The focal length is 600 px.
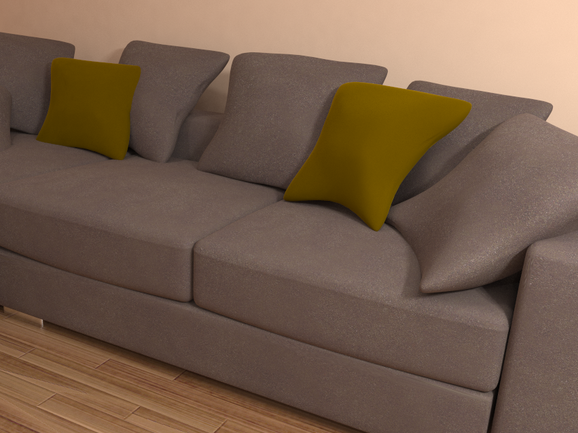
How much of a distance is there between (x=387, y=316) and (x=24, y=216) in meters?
1.44

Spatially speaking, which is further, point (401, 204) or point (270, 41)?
point (270, 41)

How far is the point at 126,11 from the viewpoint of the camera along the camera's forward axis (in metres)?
3.65

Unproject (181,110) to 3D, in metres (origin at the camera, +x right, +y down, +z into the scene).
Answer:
(-0.54, -0.53, 3.02)

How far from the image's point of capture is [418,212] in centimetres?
200

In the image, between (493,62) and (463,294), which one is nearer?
(463,294)

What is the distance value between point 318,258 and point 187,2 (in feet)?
7.09

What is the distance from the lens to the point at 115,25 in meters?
3.71

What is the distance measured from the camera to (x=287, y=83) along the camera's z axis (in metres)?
2.61

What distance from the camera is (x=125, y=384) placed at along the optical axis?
2152mm

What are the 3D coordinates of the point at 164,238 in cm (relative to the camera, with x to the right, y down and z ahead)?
(-42, 7, 205)

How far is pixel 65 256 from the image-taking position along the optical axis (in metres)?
2.27

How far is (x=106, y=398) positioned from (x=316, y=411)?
717mm

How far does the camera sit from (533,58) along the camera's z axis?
2.70 m

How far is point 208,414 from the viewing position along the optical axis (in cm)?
201

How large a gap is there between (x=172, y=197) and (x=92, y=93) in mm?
1007

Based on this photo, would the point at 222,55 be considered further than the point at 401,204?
Yes

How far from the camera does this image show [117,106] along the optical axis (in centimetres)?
303

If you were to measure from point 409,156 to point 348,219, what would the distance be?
32cm

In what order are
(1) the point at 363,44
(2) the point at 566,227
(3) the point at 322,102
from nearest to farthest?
(2) the point at 566,227 < (3) the point at 322,102 < (1) the point at 363,44

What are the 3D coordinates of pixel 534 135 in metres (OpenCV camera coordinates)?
(0.76, -0.25, 1.83)

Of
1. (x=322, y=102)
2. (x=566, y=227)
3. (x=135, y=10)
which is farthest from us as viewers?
(x=135, y=10)

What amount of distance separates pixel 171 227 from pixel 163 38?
1.86m
